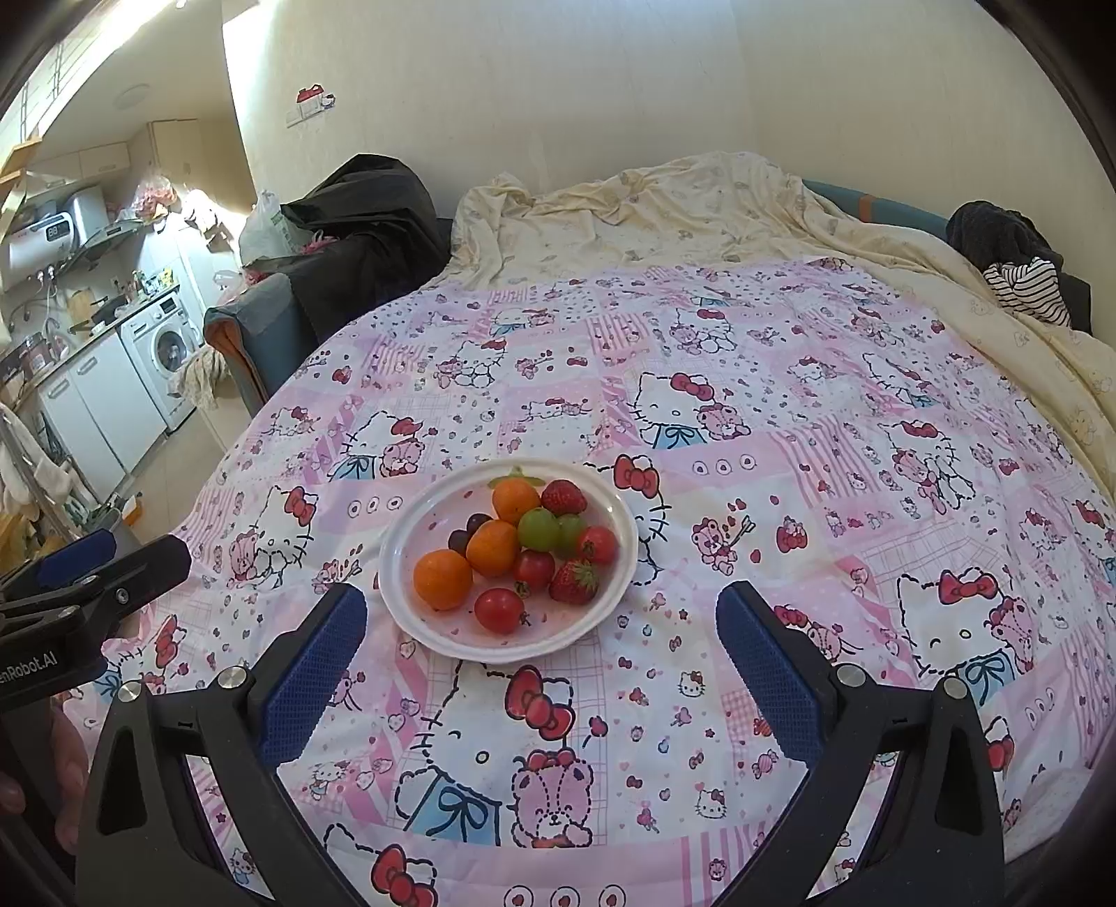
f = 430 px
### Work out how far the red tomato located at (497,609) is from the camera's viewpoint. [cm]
28.0 cm

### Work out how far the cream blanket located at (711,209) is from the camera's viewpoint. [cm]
112.7 cm

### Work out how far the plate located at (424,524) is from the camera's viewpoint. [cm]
36.2 cm

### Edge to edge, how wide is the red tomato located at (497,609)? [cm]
3.3 cm

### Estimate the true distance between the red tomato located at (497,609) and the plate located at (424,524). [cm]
11.8 cm

